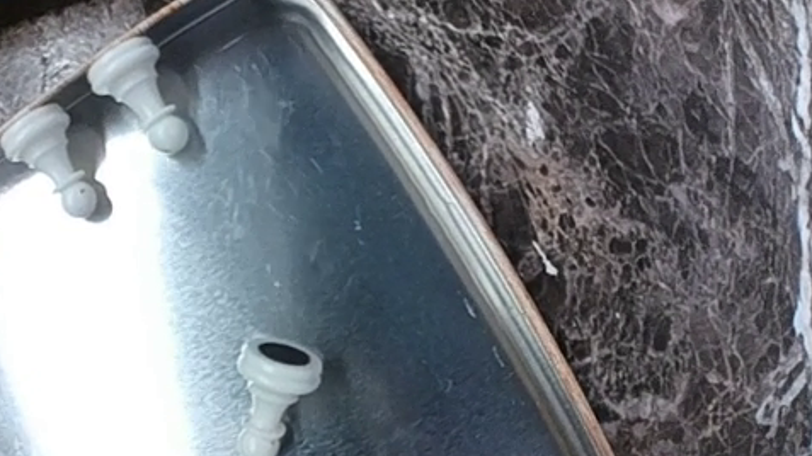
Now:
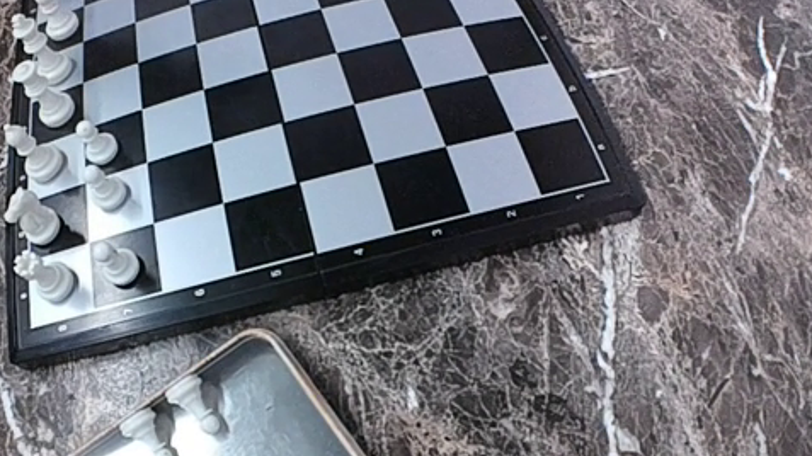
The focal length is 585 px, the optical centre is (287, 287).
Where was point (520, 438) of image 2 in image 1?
[695, 220]
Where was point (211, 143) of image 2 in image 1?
out of view
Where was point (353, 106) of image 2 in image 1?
out of view
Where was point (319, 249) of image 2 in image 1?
out of view
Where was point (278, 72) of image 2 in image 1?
out of view
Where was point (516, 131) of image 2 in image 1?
out of view
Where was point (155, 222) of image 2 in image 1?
out of view
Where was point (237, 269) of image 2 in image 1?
out of view
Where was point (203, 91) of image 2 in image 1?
out of view
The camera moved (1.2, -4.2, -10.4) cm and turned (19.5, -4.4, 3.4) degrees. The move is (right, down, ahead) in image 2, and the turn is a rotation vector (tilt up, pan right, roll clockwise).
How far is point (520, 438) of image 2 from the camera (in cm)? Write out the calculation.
Same point in image 1: (695, 220)
Lens distortion: too large to triangulate
Depth ~ 20.8 cm
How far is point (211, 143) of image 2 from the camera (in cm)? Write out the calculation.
Same point in image 1: out of view, so can't triangulate
Depth ~ 25.3 cm
